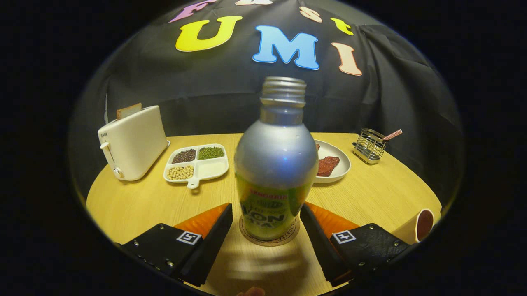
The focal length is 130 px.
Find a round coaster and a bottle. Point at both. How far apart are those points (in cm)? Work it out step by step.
Round coaster: at (288, 237), depth ≈ 15.2 cm
Bottle: at (277, 153), depth ≈ 7.4 cm
Gap across the image ≈ 13.6 cm
Depth gap = 15.2 − 7.4 = 7.8 cm
Straight-line distance = √(gap across the image² + depth gap²) = √(13.6² + 7.8²) = 15.7 cm
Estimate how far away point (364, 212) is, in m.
0.19
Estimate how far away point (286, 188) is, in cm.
8.0
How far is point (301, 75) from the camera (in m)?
0.52
